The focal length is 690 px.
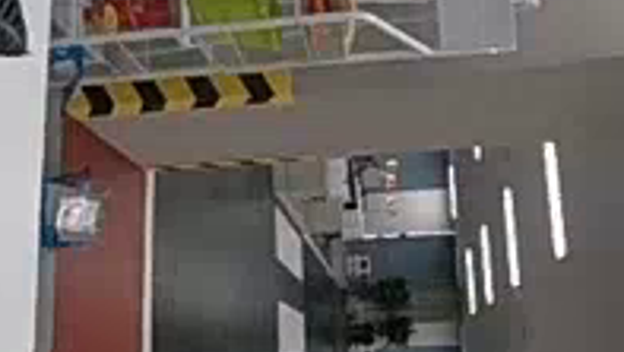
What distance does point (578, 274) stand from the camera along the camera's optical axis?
19.614 ft

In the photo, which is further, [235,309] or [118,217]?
[235,309]

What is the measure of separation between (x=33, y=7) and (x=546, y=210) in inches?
273.52

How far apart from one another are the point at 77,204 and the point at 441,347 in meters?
9.618

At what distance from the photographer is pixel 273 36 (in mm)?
1767

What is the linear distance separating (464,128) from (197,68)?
1.256m

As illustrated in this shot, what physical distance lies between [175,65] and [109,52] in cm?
21.3

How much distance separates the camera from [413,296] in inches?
446.97

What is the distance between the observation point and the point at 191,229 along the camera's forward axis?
4.106 meters

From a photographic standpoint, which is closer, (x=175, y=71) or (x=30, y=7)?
(x=30, y=7)

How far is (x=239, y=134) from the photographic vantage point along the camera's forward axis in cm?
277.1

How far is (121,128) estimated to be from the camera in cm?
267.9

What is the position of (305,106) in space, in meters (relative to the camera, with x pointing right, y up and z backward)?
(-0.025, 0.248, -2.502)

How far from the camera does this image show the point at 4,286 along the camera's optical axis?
0.514 m

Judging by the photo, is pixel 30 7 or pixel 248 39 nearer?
pixel 30 7

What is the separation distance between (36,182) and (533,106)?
89.31 inches

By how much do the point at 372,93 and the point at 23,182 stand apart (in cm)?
193.2

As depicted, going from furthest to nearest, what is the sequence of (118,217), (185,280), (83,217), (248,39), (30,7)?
(185,280)
(118,217)
(83,217)
(248,39)
(30,7)

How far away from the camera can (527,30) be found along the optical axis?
7.489 ft

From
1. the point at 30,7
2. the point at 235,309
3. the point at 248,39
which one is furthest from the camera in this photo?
the point at 235,309

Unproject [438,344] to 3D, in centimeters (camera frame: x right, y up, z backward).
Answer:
(203.5, -271.3, -1099.0)

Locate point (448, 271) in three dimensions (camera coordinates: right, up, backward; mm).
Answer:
(2264, -1594, -11462)

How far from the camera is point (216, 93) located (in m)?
2.404
